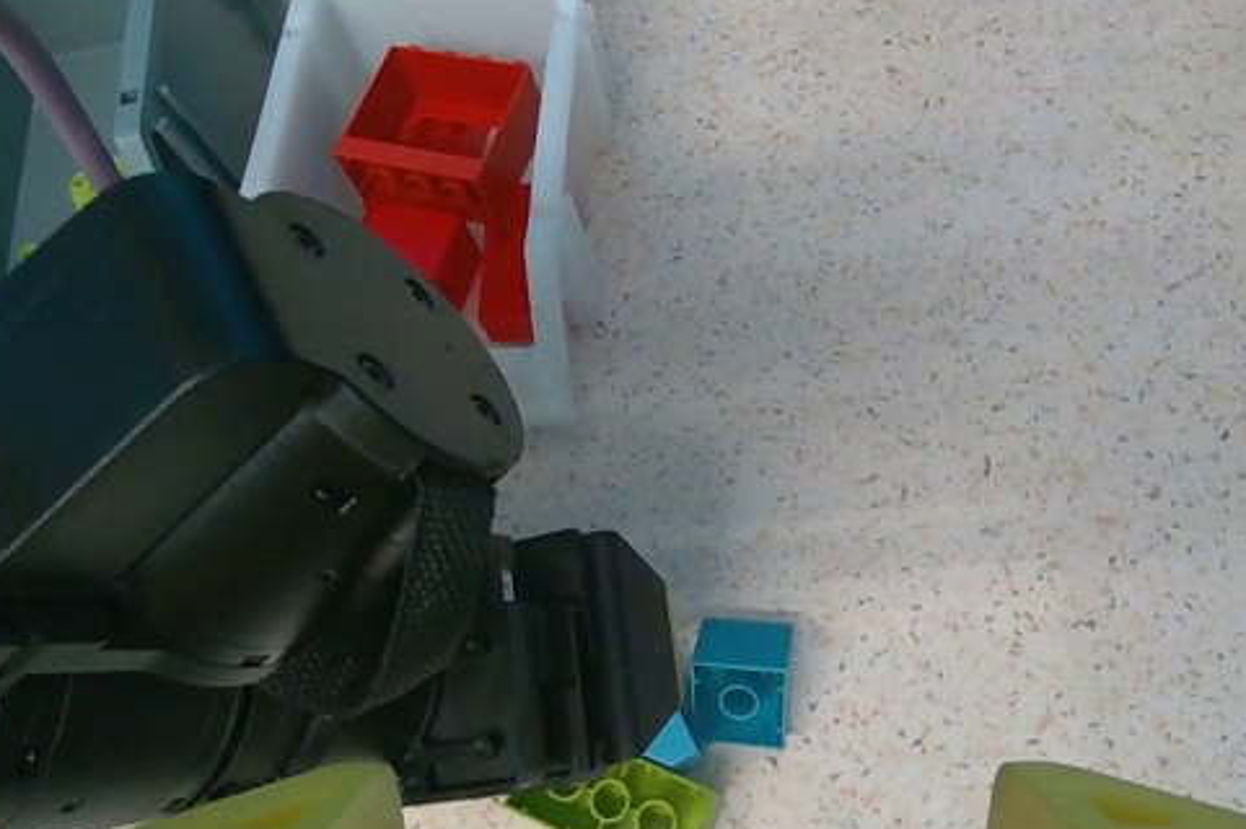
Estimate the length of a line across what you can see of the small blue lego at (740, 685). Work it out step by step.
Real span ≈ 4.0 cm
Edge pixels: (738, 741), (743, 619)
Span in pixels = sqrt((743 - 738)^2 + (741 - 619)^2) = 122 px
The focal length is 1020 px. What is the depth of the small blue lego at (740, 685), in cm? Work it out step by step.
Distance = focal length * real span / span in pixels = 1020 * 4.0 / 122 = 33.4 cm
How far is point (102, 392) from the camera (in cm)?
12.4
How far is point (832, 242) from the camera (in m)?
0.421
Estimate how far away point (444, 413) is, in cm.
15.2
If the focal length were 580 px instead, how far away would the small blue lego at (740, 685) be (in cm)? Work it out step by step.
Distance = focal length * real span / span in pixels = 580 * 4.0 / 122 = 19.0 cm
